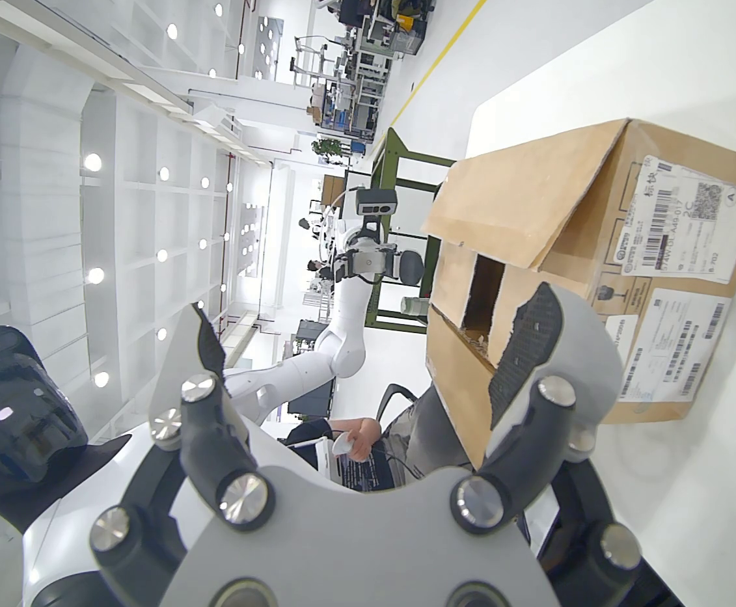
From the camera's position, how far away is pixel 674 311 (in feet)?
0.77

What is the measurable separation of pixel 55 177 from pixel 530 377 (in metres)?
5.57

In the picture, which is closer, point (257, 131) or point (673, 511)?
point (673, 511)

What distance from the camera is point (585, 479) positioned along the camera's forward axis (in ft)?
0.24

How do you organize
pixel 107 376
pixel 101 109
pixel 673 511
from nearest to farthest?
pixel 673 511 → pixel 101 109 → pixel 107 376

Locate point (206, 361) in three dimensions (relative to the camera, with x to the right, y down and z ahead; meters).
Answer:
(-0.051, 0.018, 0.098)

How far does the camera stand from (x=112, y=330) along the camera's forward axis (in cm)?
467.3

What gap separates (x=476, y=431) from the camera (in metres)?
0.36

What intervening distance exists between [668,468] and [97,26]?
19.298 ft

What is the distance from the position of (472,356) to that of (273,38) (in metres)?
8.20

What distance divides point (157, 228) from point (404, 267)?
6282mm

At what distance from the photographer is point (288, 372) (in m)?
0.70

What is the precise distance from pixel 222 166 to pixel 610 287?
27.092 feet

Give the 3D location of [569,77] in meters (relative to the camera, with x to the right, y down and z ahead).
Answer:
(0.310, -0.349, 0.432)

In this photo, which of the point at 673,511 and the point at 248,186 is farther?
the point at 248,186

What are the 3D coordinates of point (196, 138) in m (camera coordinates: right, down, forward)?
(-3.538, -3.373, 6.056)

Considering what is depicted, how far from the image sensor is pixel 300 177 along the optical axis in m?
6.82

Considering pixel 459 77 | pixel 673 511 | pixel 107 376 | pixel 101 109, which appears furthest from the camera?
pixel 107 376

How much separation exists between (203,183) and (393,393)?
6.95 metres

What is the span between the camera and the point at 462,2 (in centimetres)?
250.6

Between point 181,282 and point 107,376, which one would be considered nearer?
point 107,376

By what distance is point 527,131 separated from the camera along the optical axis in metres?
0.53

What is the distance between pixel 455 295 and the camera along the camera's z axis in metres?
0.46
